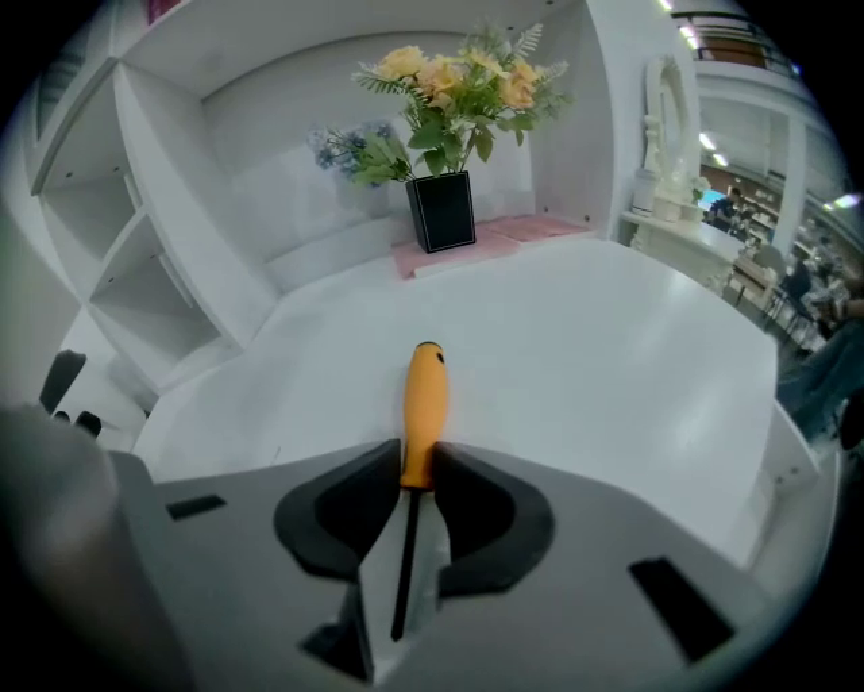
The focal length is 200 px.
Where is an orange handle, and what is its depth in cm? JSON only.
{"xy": [427, 373], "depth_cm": 13.2}
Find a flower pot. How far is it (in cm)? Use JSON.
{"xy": [442, 210], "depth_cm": 28.3}
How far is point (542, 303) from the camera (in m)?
0.193
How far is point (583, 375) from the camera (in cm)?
12.4
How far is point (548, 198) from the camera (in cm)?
40.2
